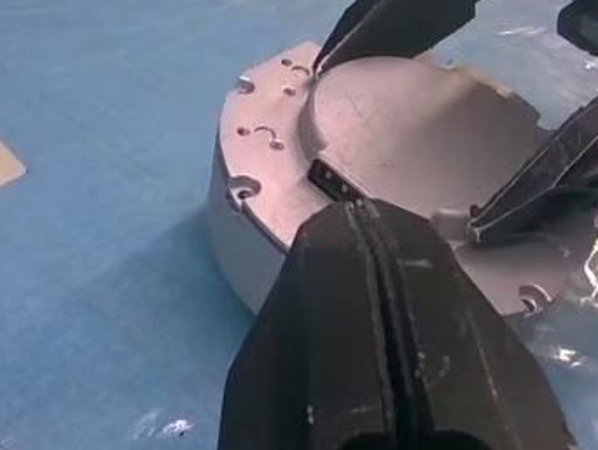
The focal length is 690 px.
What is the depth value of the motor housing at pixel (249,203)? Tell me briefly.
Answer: That's 144 mm.
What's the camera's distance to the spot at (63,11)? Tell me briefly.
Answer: 266 mm, roughly.
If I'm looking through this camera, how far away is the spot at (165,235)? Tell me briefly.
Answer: Estimated at 185 mm.
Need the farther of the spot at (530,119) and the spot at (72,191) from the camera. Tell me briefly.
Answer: The spot at (72,191) is further.
